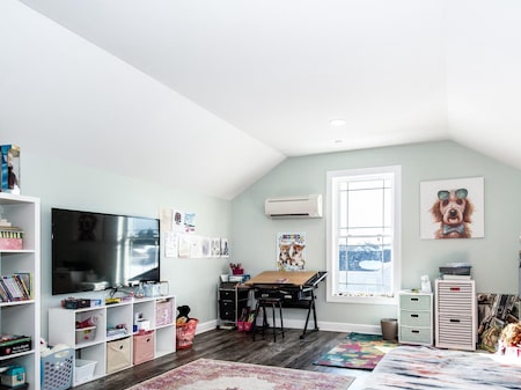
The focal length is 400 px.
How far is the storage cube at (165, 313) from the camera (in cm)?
472.7
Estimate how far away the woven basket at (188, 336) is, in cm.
496.5
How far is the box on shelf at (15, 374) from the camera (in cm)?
306.4
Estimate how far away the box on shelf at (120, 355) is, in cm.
403.9
